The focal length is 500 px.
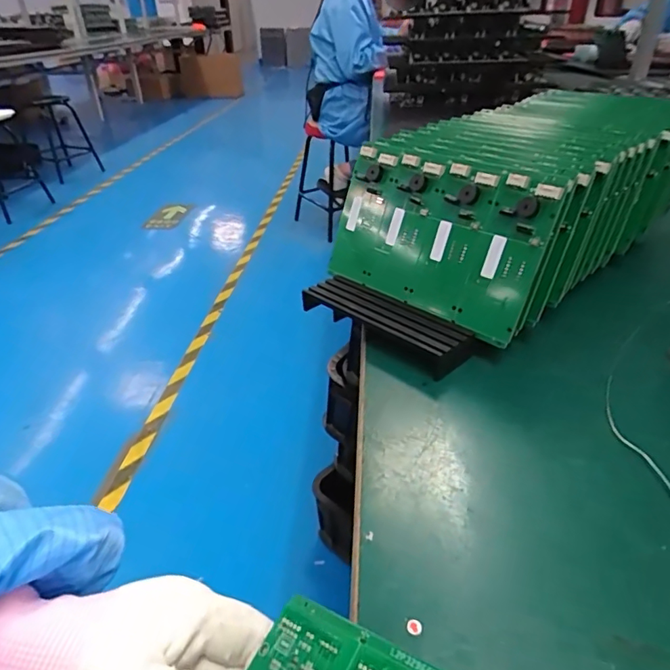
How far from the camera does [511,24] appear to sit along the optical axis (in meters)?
1.08

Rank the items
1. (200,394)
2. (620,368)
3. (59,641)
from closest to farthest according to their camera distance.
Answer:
1. (59,641)
2. (620,368)
3. (200,394)

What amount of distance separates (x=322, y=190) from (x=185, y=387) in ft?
4.02

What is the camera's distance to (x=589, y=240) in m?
0.40

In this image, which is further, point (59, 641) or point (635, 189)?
point (635, 189)

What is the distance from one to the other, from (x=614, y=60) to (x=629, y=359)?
2.14 m

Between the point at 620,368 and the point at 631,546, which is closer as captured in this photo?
the point at 631,546

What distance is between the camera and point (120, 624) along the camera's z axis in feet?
0.69

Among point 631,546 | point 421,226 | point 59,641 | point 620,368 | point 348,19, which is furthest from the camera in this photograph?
point 348,19

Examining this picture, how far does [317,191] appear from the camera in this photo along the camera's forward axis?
2.50 m

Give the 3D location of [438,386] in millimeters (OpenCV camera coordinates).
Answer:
(73, 36, 352)

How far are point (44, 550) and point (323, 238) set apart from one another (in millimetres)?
2415

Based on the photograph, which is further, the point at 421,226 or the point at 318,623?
the point at 421,226

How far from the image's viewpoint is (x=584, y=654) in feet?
0.67

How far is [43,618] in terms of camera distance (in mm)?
205

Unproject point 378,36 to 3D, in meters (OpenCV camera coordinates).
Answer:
(0.165, -1.126, 1.897)

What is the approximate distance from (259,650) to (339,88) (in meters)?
2.28

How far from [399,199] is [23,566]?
34.0cm

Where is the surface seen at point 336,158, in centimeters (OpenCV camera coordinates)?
(0.5, -80.9, 230.3)

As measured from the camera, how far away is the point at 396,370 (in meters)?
0.37

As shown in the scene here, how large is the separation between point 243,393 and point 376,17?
5.783 ft

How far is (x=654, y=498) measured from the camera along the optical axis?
0.857 ft

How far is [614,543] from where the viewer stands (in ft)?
0.80
